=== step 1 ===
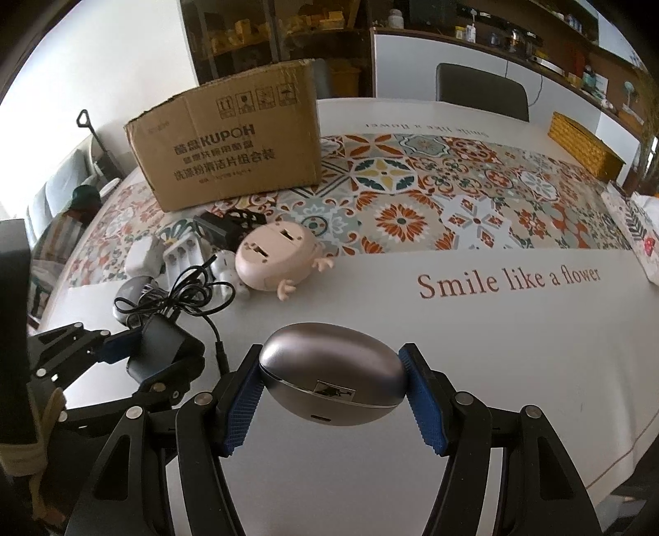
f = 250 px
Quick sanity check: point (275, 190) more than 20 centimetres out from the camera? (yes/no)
yes
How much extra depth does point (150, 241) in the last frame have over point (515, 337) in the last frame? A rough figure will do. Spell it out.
six centimetres
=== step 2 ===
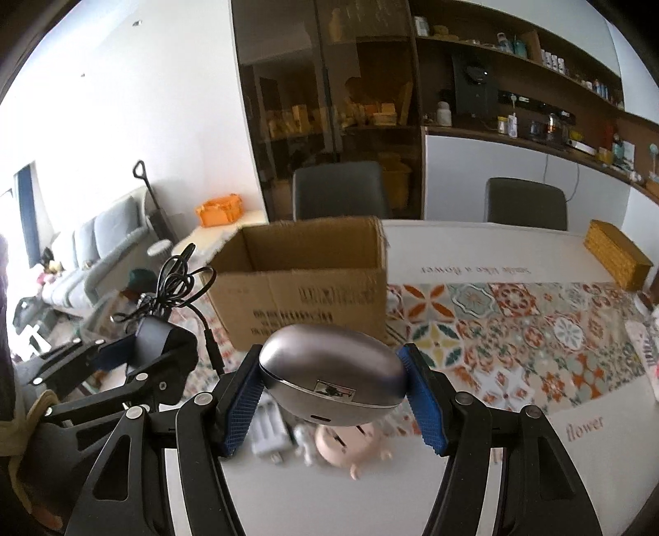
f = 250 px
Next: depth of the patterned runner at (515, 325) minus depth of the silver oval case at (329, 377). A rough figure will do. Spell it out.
twenty-seven centimetres
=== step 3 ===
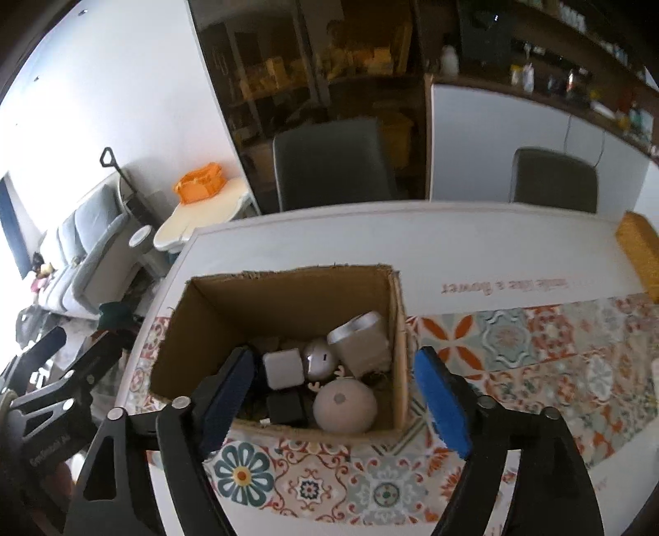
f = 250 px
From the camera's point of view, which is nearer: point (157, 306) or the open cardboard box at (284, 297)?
the open cardboard box at (284, 297)
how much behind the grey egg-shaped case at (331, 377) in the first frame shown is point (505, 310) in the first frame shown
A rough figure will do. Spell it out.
ten centimetres
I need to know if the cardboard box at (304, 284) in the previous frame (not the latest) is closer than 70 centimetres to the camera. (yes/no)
yes
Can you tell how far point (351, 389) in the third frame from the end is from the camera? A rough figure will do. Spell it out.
nine centimetres
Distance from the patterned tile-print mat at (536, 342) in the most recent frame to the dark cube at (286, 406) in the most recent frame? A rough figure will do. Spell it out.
thirty-seven centimetres
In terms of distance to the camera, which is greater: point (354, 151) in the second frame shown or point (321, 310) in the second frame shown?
point (354, 151) in the second frame shown
